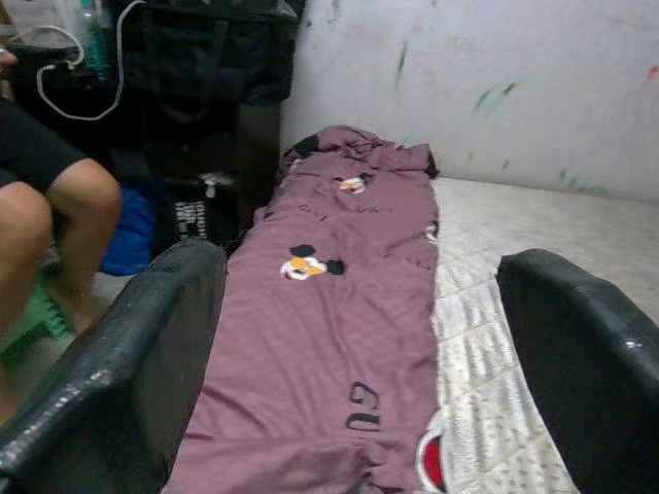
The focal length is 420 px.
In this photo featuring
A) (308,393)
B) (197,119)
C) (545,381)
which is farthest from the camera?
(197,119)

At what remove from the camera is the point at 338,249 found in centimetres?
87.9

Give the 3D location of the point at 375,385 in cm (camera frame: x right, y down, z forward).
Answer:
(6.3, 18.5, 54.7)

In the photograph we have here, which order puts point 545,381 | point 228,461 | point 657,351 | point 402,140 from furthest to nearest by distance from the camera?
point 402,140 → point 228,461 → point 545,381 → point 657,351

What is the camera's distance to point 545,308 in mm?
82

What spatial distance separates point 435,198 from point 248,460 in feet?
3.221

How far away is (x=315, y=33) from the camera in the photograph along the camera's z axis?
1.334 meters

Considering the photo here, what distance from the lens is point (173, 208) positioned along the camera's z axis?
1.264 meters

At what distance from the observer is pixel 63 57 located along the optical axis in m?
1.221

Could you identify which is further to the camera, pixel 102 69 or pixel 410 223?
pixel 102 69

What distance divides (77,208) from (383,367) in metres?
0.717

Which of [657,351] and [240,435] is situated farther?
[240,435]

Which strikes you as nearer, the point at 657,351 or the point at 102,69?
the point at 657,351

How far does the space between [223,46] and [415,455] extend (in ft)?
3.164

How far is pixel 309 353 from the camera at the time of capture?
1.962 ft

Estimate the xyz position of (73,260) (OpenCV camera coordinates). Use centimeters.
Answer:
(-59.0, 4.1, 97.8)

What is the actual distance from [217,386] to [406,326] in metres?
0.295

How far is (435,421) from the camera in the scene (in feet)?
1.642

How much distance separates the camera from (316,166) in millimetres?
1279

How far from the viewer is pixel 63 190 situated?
0.856 meters

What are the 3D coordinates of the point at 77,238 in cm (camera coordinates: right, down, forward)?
(-55.5, -1.2, 93.4)

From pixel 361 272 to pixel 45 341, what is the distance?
889 millimetres

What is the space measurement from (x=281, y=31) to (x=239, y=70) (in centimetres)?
14.8
